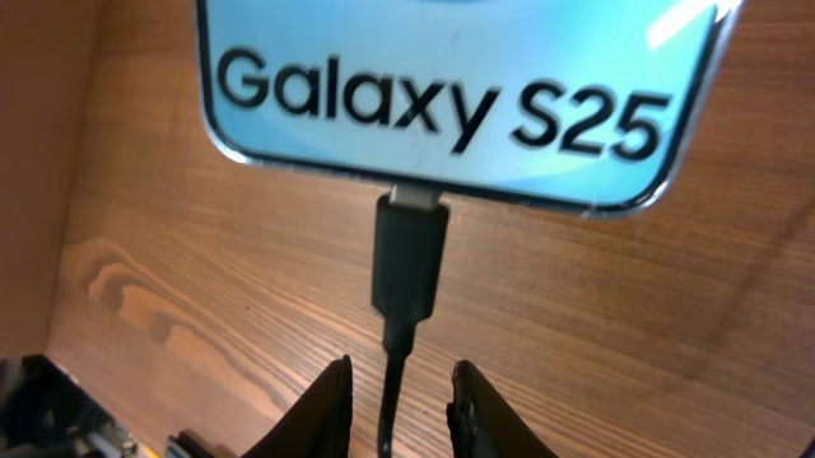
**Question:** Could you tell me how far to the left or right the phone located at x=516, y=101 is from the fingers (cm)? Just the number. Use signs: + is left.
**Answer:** -1.5

